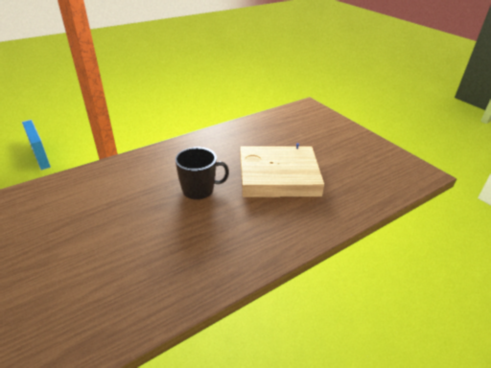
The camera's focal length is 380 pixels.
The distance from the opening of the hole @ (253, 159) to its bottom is 0.4 centimeters.
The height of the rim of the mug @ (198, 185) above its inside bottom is 8.8 centimeters.
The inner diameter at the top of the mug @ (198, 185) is 8.5 centimeters.
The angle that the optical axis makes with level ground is 38 deg.
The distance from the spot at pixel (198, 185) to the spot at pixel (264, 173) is 16.2 centimeters.
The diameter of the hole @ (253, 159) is 4.1 centimeters.
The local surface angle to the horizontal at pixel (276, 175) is 0 deg.
